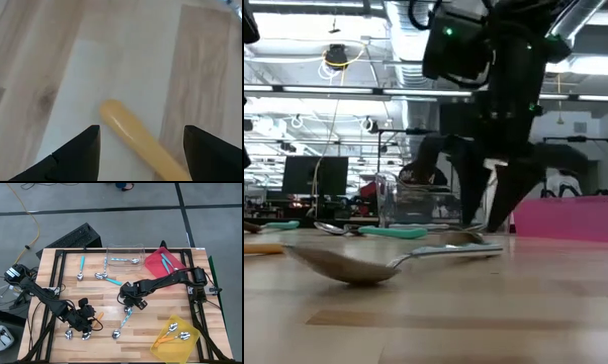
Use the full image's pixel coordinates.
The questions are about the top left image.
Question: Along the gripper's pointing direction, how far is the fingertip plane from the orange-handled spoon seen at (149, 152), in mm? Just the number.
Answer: 49

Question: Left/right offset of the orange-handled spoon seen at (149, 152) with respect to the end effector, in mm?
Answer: 10 right

